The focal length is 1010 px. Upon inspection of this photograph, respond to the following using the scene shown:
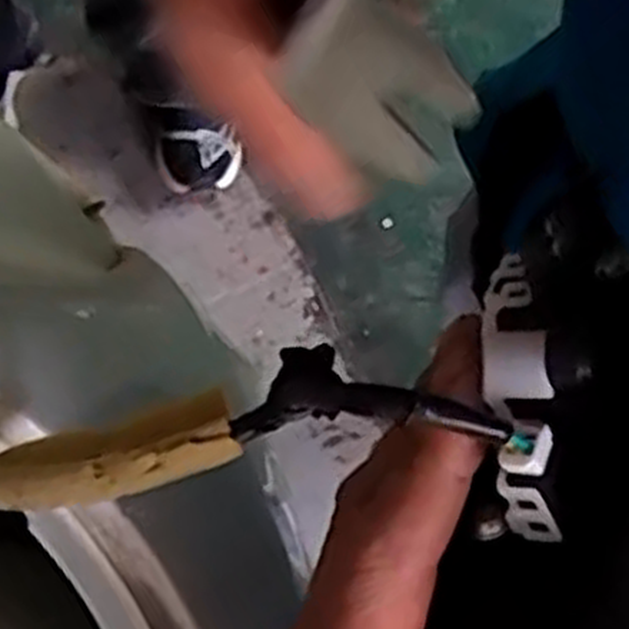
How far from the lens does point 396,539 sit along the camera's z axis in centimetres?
21.3

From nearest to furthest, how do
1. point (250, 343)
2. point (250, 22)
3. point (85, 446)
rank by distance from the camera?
point (250, 22) < point (85, 446) < point (250, 343)

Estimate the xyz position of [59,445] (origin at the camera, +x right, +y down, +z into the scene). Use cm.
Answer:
(-6.0, 3.1, 24.5)

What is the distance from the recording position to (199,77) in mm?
182

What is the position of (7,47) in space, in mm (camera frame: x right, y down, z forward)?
(-413, -361, 1395)

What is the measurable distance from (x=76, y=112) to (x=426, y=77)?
139.8cm

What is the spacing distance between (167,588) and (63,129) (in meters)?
1.271

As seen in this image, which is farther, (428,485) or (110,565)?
(110,565)

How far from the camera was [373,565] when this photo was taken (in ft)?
0.698

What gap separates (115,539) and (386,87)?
0.165 meters

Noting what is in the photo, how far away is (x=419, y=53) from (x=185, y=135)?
4.077 feet

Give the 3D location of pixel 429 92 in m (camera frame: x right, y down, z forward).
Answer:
(0.017, -0.032, 0.145)

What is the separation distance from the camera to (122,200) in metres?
1.367

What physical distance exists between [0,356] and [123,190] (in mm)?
1130

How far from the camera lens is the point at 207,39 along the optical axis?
17.7cm

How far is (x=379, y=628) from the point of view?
212 millimetres

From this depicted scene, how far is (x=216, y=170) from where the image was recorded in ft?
4.401

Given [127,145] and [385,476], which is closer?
[385,476]

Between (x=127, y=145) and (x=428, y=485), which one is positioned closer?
(x=428, y=485)

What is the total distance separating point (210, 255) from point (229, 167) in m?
0.117

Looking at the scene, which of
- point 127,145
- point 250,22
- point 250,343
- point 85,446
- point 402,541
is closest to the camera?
point 250,22

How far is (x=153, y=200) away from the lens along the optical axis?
4.498 ft

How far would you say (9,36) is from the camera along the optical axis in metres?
1.401
